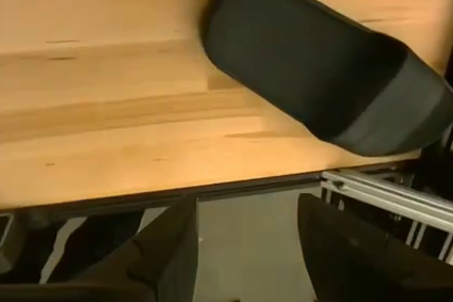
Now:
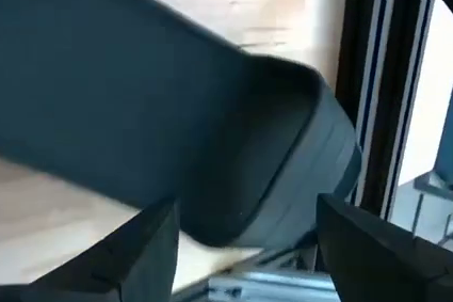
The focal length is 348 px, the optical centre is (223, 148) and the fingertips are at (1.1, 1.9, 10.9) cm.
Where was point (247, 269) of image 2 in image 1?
[351, 173]
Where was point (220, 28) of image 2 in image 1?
[355, 9]
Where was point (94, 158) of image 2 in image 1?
[270, 82]
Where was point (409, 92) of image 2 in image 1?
out of view
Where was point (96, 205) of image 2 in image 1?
[266, 108]
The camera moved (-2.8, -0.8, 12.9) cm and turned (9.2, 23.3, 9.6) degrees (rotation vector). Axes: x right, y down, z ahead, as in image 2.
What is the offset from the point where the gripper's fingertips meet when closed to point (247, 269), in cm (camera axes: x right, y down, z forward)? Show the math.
In image 1: (351, 173)
Lens distortion: small
Without the rotation = (351, 173) rotated by (-9.2, -23.3, -9.6) degrees = (212, 218)
Disparity in y = 218 - 269 = -51 px
Pixels from centre = 218 - 148 = 70 px
Depth = (focal length * move down - pixels from centre * move ahead) / disparity = (348 * (-0.8) - 70 * 12.9) / (-51) = (-278.4 - 903) / (-51) = -1181.4 / (-51) = 23.2 cm
Right of the camera = (x - centre x) * depth / focal length = (247 - 223) * 23.2 / 348 = 1.6 cm
Down from the camera = (y - centre y) * depth / focal length = (269 - 148) * 23.2 / 348 = 8.1 cm
From the fingertips = (right, down, depth) - fingertips = (1.6, 8.1, 23.2) - (1.1, 1.9, 10.9) = (0.5, 6.2, 12.3) cm
Is that point where the fingertips would close? no
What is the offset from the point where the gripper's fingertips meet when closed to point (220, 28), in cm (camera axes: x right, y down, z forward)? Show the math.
In image 1: (355, 9)
Lens distortion: small
Without the rotation = (355, 9) rotated by (-9.2, -23.3, -9.6) degrees = (188, 70)
Disparity in y = 70 - 28 = 42 px
Pixels from centre = 70 - 148 = -78 px
Depth = (focal length * move down - pixels from centre * move ahead) / disparity = (348 * (-0.8) - (-78) * 12.9) / 42 = (-278.4 - (-1006.2)) / 42 = 727.8 / 42 = 17.3 cm
Right of the camera = (x - centre x) * depth / focal length = (220 - 223) * 17.3 / 348 = -0.1 cm
Down from the camera = (y - centre y) * depth / focal length = (28 - 148) * 17.3 / 348 = -6.0 cm
From the fingertips = (right, down, depth) - fingertips = (-0.1, -6.0, 17.3) - (1.1, 1.9, 10.9) = (-1.2, -7.9, 6.4) cm
Is that point where the fingertips would close? no
